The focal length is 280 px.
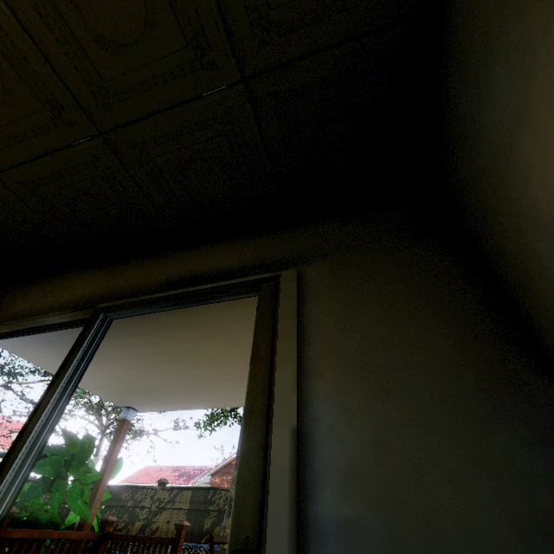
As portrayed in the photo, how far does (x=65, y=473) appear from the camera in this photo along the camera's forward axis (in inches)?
142

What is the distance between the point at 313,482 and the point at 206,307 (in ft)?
6.11

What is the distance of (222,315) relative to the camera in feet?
8.76

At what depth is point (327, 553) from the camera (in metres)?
0.83

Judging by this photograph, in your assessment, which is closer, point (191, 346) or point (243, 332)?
point (243, 332)

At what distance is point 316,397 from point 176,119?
5.77ft

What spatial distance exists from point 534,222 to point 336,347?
843mm

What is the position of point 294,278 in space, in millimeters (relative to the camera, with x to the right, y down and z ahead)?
(102, 7, 1598)

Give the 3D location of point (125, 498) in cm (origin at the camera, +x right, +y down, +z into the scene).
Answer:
(-512, 745, 934)

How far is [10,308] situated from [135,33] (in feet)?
8.08

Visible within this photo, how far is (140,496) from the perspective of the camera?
9.22 m

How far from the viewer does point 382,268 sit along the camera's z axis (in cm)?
149

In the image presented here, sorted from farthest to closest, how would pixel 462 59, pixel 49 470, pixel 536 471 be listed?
pixel 49 470 > pixel 462 59 > pixel 536 471

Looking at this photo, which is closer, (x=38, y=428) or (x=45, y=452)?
(x=38, y=428)

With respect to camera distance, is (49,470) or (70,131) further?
(49,470)

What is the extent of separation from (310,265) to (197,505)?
10.2m

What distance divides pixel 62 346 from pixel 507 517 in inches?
161

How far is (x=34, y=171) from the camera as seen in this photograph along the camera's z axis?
2.01 meters

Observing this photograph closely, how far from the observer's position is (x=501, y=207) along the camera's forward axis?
3.55ft

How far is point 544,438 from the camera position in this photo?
0.86 meters

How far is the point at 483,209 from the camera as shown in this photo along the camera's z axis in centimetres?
122

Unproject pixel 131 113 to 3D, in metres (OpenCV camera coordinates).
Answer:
(-0.89, -1.00, 1.70)

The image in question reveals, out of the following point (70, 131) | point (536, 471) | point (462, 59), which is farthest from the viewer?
point (70, 131)
